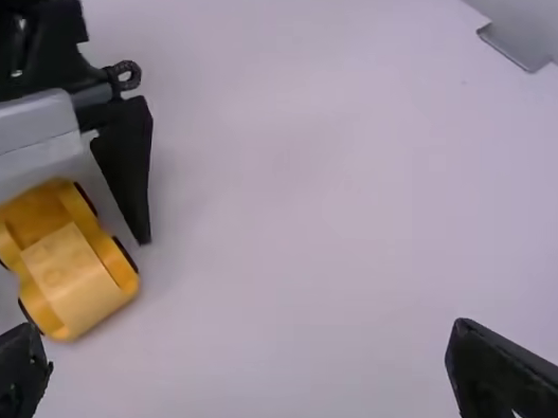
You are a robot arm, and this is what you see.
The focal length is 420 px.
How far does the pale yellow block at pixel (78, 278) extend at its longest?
5.2 cm
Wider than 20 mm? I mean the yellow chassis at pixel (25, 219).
Yes
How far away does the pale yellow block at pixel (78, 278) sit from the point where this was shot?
21.1 cm
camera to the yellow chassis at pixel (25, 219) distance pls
23.7 cm
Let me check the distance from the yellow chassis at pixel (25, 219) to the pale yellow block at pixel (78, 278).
5.7 cm
